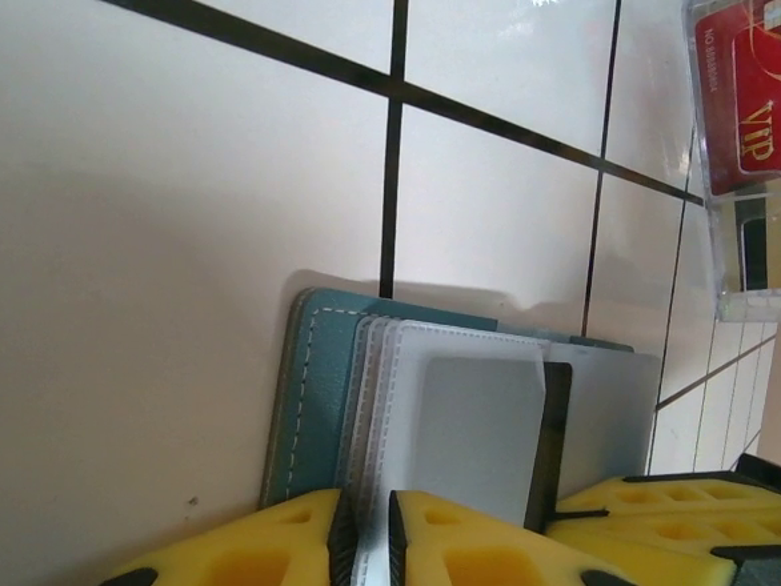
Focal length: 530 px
gripper-frame vertical shift to the red card marked VIP at (743,92): 6.1 cm up
forward distance from the jaw tips along the gripper's pointing direction to the red card marked VIP at (743,92): 17.2 cm
jaw tip to the dark strip at (549,438) distance: 6.2 cm
lateral correction for the red card marked VIP at (743,92): Right
